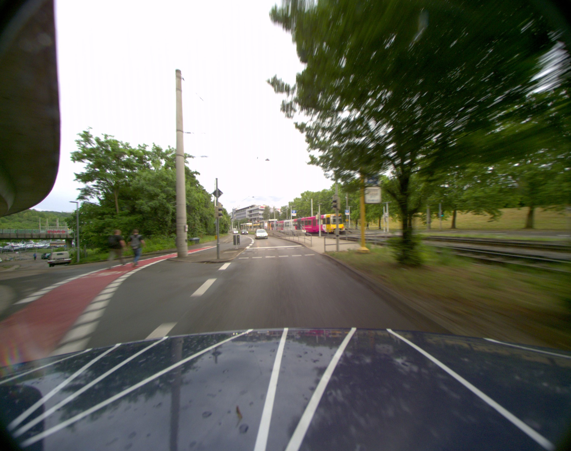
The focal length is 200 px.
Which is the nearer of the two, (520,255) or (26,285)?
(26,285)

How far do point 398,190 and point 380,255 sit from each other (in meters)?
3.86

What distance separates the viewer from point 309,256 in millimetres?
11000

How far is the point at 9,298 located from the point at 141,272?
136 inches

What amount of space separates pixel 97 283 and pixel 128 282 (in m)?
1.16

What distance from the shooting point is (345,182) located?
8201 millimetres

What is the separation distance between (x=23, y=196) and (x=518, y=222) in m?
92.8

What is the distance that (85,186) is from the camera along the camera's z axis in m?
21.2

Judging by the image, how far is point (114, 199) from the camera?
83.8ft

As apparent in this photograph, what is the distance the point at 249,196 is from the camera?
50958mm

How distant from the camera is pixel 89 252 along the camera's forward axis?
26306 mm

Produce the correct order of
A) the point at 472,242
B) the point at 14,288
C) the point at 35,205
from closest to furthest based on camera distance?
the point at 14,288
the point at 472,242
the point at 35,205

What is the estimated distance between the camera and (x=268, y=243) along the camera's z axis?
20884mm

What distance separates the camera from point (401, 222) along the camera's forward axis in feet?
19.8

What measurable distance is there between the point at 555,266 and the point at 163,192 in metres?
26.9

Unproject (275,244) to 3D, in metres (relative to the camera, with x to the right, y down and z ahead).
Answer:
(-1.04, 1.63, 19.42)

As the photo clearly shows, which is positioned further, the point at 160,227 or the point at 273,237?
the point at 273,237

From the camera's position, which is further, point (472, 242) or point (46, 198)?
point (46, 198)

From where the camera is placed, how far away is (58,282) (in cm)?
757

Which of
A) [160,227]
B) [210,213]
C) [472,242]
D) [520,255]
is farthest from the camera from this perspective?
[210,213]

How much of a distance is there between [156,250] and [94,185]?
11384 mm

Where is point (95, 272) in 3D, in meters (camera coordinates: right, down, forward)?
(-8.93, 2.10, 9.39)

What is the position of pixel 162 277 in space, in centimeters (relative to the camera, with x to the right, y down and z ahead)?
(-467, 186, 755)
